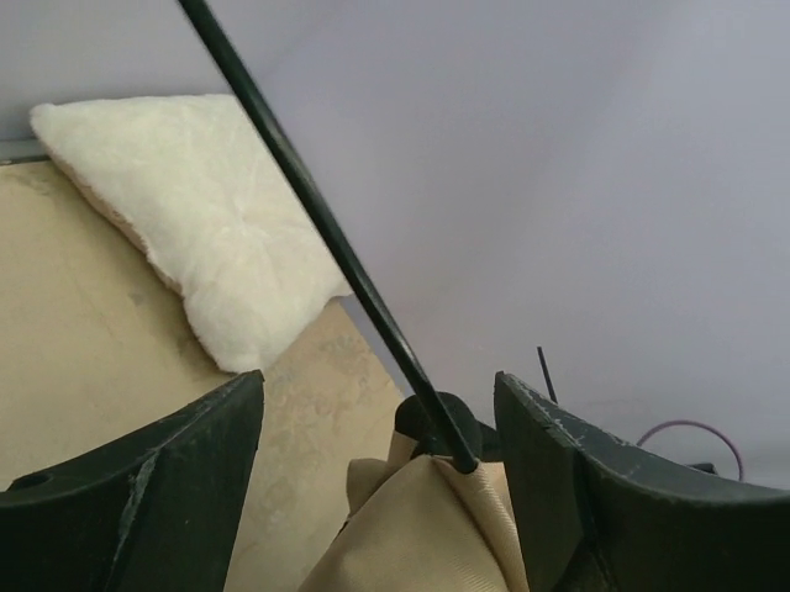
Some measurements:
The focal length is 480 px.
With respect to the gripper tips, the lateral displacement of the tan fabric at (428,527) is 19 millimeters to the right.
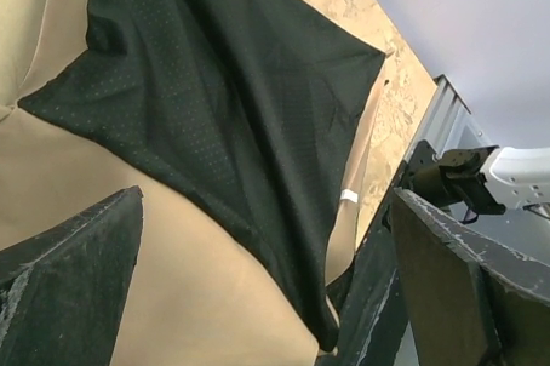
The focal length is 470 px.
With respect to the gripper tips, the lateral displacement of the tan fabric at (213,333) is 45 millimeters to the left.
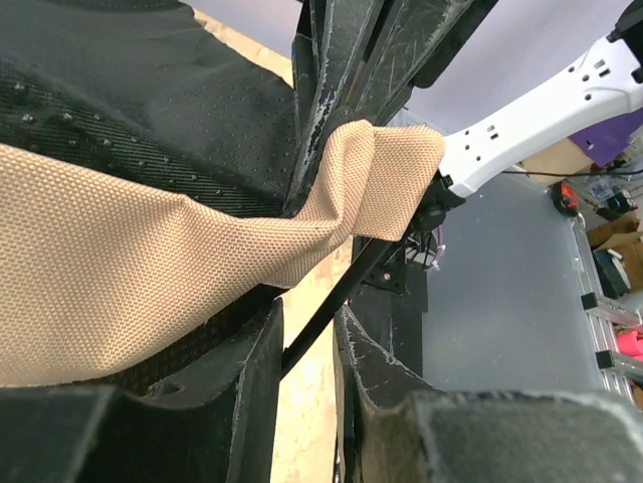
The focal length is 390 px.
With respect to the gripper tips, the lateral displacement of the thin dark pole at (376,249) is 23 millimeters to the right.
